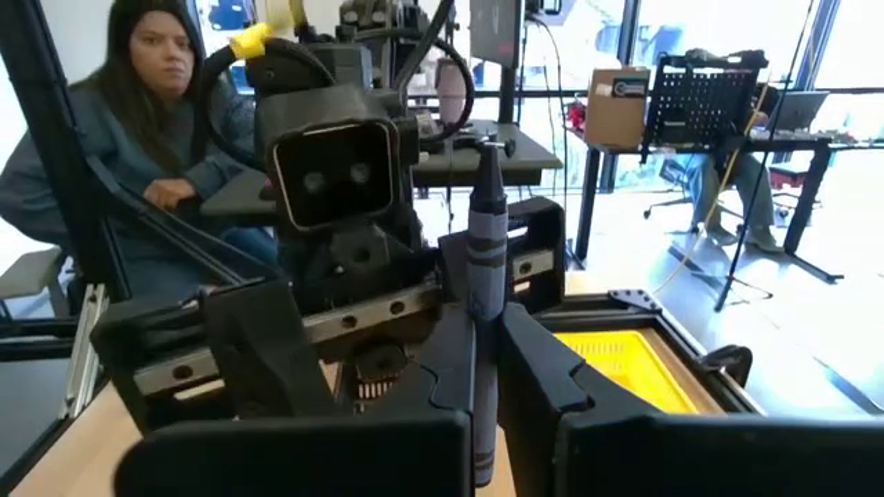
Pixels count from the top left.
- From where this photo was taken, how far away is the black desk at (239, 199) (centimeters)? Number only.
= 97.0
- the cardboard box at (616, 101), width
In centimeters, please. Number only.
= 26.2
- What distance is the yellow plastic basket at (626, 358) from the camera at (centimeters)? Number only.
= 54.8
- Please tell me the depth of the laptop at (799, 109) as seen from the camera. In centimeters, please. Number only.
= 238.0
